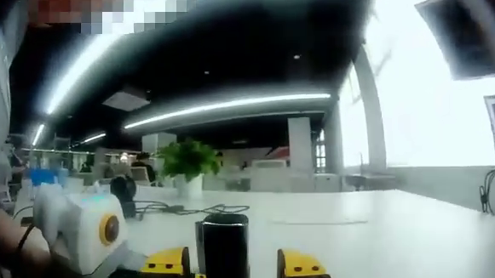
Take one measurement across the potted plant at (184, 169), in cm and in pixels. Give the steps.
Actual span ~ 28.5 cm
Edge pixels: (163, 175), (218, 161)
Apparent span = sqrt((218 - 163)**2 + (175 - 161)**2) = 57 px
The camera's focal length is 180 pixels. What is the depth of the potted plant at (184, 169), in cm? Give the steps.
Depth = focal length * actual span / apparent span = 180 * 28.5 / 57 = 90.0 cm
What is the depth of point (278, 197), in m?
0.96
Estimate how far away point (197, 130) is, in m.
5.34
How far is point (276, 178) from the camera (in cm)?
142.3
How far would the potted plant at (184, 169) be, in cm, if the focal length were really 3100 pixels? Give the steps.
Depth = focal length * actual span / apparent span = 3100 * 28.5 / 57 = 1550.0 cm
